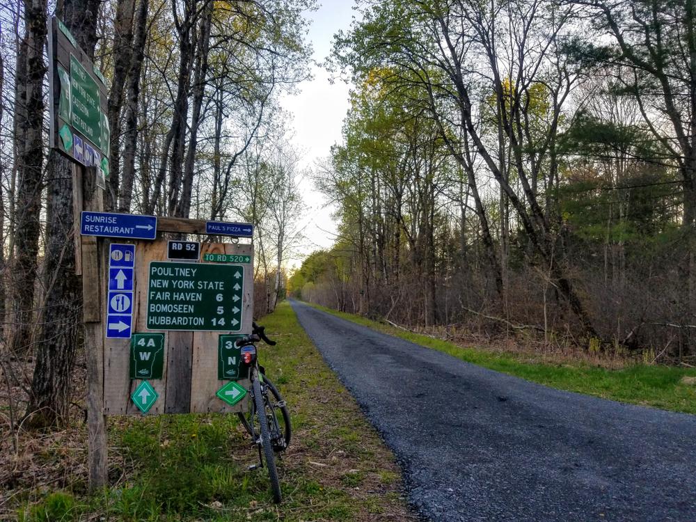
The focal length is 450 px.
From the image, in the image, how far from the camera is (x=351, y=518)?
3.23 meters

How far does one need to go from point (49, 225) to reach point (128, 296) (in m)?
1.82

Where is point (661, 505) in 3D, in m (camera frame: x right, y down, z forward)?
(2.35, 1.83, 3.38)

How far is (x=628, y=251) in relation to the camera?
15.1m

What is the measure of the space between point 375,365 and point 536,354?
15.9ft

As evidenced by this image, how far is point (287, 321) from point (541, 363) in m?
16.9

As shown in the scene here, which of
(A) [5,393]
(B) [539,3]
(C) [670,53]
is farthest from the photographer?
(B) [539,3]

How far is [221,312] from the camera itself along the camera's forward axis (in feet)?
12.9

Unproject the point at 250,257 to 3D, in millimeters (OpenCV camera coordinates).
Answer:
(-872, -28, 4047)

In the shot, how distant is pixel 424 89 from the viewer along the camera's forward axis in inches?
706

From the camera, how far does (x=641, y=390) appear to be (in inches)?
314

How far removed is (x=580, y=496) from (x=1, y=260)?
582 centimetres

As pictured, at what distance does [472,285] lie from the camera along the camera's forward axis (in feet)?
65.7

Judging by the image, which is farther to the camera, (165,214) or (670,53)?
(165,214)

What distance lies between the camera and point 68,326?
15.2ft

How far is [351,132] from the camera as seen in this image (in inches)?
997

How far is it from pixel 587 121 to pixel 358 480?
10221 mm

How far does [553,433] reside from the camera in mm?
5129

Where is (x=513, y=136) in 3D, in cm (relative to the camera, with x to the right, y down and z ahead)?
(549, -411, 1490)

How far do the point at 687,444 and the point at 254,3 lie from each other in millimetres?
9657

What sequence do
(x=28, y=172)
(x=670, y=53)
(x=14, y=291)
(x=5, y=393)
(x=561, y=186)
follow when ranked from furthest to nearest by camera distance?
1. (x=561, y=186)
2. (x=670, y=53)
3. (x=28, y=172)
4. (x=5, y=393)
5. (x=14, y=291)

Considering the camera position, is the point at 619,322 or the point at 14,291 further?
the point at 619,322
